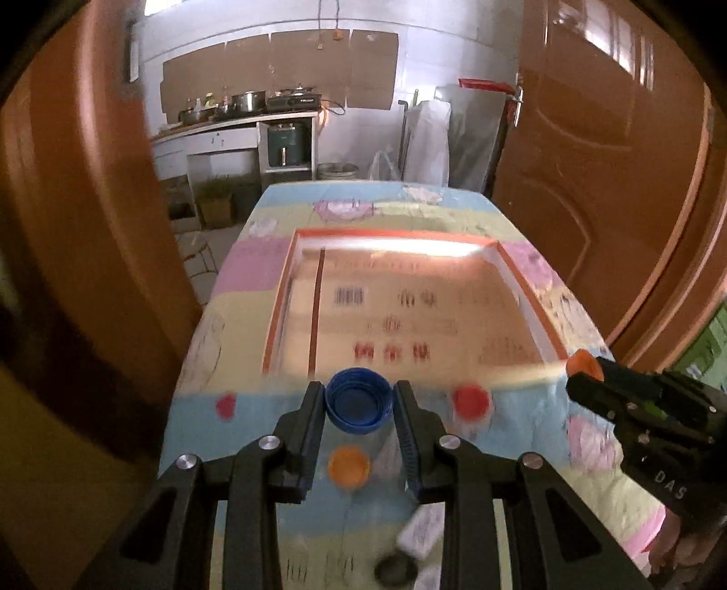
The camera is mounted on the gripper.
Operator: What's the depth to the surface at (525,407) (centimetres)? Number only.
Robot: 22.4
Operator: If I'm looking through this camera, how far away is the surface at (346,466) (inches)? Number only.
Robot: 7.1
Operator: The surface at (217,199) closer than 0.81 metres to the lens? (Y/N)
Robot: N
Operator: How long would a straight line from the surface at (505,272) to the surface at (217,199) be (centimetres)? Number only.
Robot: 181.6
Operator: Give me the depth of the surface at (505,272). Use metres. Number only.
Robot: 0.354
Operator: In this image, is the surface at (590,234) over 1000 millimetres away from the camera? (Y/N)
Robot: N
